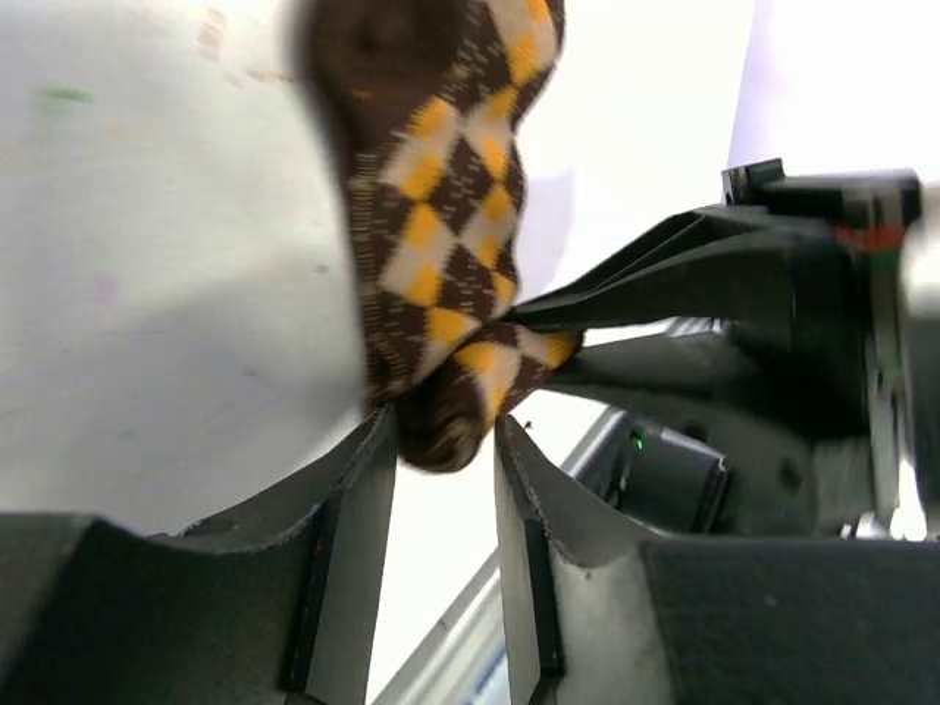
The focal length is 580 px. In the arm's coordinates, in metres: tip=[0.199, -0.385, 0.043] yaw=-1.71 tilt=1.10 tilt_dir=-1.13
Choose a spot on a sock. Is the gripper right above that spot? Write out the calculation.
Sock: at (442, 221)
Going straight down, the gripper lands at: (418, 416)
Offset right in the image ≈ 0.029 m
Offset up in the image ≈ 0.046 m
Image right, in the arm's axes = (cos(yaw), sin(yaw)) = (cos(-1.71), sin(-1.71)) = (-0.139, -0.990)
Image up, in the arm's axes = (-sin(yaw), cos(yaw)) = (0.990, -0.139)
Move = offset right * image right + offset up * image up = 0.029 * (-0.139, -0.990) + 0.046 * (0.990, -0.139) = (0.042, -0.035) m
Goal = tip + move = (0.199, -0.385) + (0.042, -0.035) = (0.241, -0.420) m
Distance to move = sqrt(0.042^2 + (-0.035)^2) = 0.055 m
Lined up (within 0.02 m)? 0.055 >= 0.02, so no
